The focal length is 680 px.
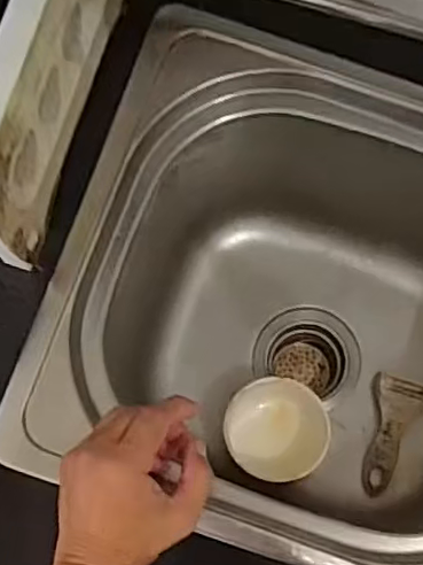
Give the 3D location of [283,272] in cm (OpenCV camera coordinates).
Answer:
(7.6, -0.8, 72.1)

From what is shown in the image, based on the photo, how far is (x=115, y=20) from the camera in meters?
0.57

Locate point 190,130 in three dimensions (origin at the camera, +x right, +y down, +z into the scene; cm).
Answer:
(-1.5, -11.4, 56.0)

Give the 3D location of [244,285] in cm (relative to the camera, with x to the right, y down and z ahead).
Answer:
(3.5, 0.5, 71.3)

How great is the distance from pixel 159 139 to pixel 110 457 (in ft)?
0.83

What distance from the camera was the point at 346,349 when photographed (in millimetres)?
703

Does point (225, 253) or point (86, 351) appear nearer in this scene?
point (86, 351)

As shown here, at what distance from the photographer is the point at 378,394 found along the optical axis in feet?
2.23

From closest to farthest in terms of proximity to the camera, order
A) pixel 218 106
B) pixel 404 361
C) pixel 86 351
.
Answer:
1. pixel 86 351
2. pixel 218 106
3. pixel 404 361

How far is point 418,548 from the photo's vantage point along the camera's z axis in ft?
1.52

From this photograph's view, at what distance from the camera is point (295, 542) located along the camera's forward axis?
451mm

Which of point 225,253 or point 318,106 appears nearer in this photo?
point 318,106

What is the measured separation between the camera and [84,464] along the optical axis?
16.61 inches

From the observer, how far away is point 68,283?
1.694ft

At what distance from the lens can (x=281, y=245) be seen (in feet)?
2.37

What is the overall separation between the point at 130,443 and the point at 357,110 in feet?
1.07

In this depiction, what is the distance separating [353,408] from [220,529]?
272mm

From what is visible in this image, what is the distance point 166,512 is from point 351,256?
392 millimetres

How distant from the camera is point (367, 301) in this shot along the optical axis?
71.4cm

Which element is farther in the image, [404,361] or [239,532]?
[404,361]

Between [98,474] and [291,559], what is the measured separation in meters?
0.15

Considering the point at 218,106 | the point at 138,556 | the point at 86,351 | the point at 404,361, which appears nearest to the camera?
the point at 138,556

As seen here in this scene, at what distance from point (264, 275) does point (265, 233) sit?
0.04m
